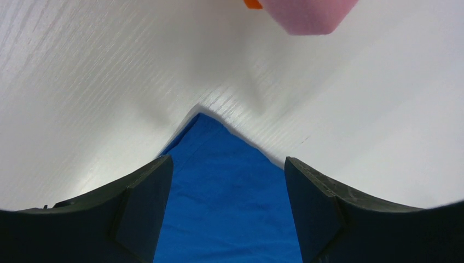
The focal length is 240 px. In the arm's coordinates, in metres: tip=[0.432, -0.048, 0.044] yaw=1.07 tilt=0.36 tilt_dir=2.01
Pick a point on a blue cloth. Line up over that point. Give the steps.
Blue cloth: pixel (229, 224)
Spot straight below the gripper: (218, 135)
Offset right in the image: about 0.008 m
Offset up in the image: about -0.112 m
Image right, in the arm's axes = (cos(yaw), sin(yaw)) = (cos(1.07), sin(1.07)) = (0.480, 0.877)
Image up, in the arm's axes = (-sin(yaw), cos(yaw)) = (-0.877, 0.480)
Move = offset right * image right + offset up * image up = 0.008 * (0.480, 0.877) + (-0.112) * (-0.877, 0.480) = (0.102, -0.047) m
Target = tip + move = (0.432, -0.048) + (0.102, -0.047) = (0.534, -0.095) m
Distance to move = sqrt(0.102^2 + (-0.047)^2) = 0.112 m
Lined up before moving (within 0.02 m)? 0.112 >= 0.02, so no
